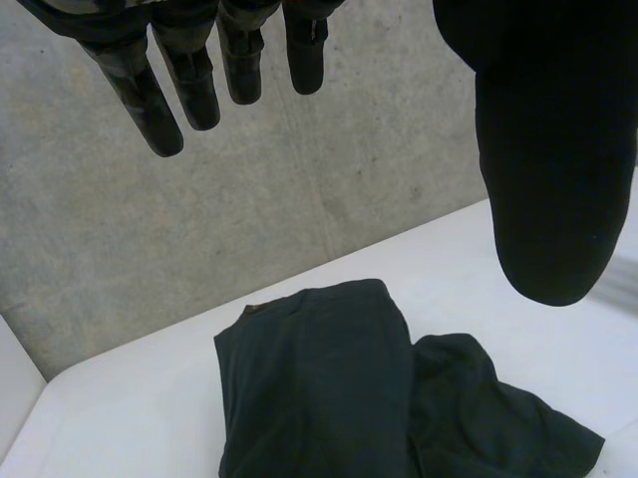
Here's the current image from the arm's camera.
<question>please estimate depth for pixel 34,321
In meters, please. Number only.</question>
<answer>0.650</answer>
<question>Range to pixel 407,173? In meters, please. Number only.</question>
<answer>0.795</answer>
<question>What is the Euclidean distance between pixel 407,173 and pixel 509,409? In meters, please. Number only.</question>
<answer>0.541</answer>
<question>What's the distance to pixel 148,209 from the camera position? In meters, please. Number only.</question>
<answer>0.660</answer>
<question>What is the Euclidean distance between pixel 41,66 and pixel 148,209? In meters, please. Number only.</question>
<answer>0.250</answer>
<question>If I'm looking through this camera, how far away is pixel 13,182? In meters, please. Number only.</question>
<answer>0.589</answer>
<question>What depth does the camera see pixel 509,409 at? In meters, please. Number only.</question>
<answer>0.336</answer>
